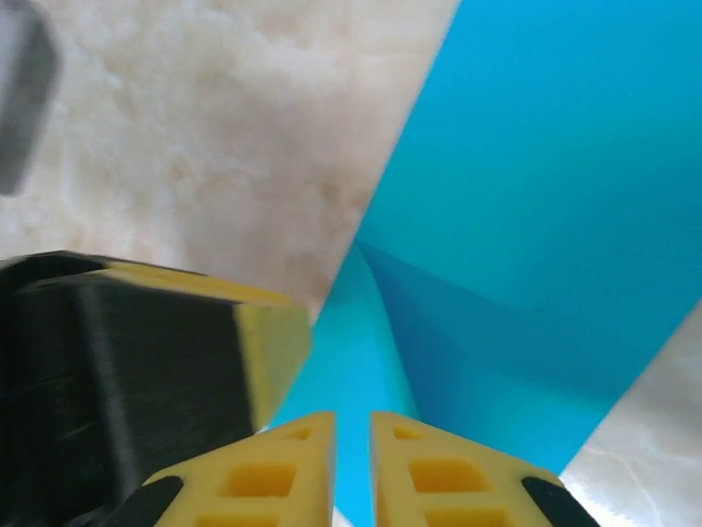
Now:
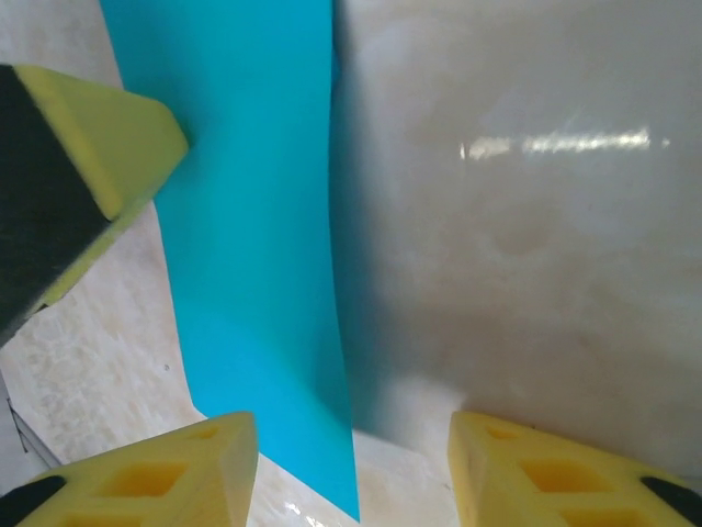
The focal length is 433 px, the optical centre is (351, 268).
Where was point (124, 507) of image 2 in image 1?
on the gripper
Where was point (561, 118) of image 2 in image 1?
out of view
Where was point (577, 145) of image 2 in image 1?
out of view
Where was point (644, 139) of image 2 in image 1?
out of view
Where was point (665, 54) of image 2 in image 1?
out of view
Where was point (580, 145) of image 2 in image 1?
out of view
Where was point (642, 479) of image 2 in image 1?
on the gripper
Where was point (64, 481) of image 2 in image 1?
on the gripper
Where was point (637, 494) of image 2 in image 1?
on the gripper
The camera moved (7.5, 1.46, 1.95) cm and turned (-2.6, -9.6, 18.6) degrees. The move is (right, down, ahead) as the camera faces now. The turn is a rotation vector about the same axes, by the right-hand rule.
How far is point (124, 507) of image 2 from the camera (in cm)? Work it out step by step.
In image 1: it moves with the camera, so can't triangulate
Estimated depth: about 5.7 cm
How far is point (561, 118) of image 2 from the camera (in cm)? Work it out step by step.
In image 1: out of view, so can't triangulate
Estimated depth: about 6.5 cm
